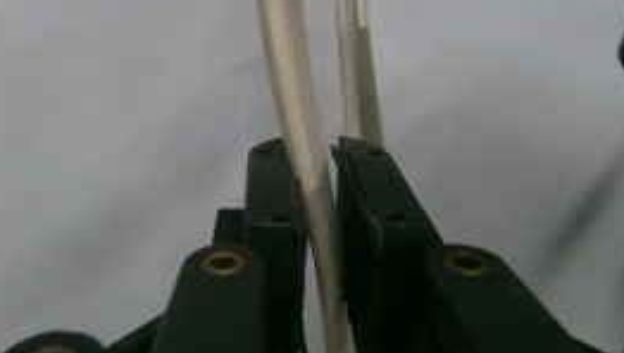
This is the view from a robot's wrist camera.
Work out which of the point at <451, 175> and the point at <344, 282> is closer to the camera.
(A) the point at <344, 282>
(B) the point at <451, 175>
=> A
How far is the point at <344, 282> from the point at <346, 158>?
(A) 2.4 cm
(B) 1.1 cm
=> A
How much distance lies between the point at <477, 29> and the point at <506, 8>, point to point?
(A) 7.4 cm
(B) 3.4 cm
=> B
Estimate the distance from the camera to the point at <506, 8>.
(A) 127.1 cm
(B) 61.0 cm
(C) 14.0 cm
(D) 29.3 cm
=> D
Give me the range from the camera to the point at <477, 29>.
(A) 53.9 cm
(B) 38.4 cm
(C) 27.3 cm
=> C
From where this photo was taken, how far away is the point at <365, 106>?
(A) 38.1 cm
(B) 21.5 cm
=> B
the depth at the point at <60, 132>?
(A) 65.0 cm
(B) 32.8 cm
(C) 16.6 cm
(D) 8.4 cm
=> C
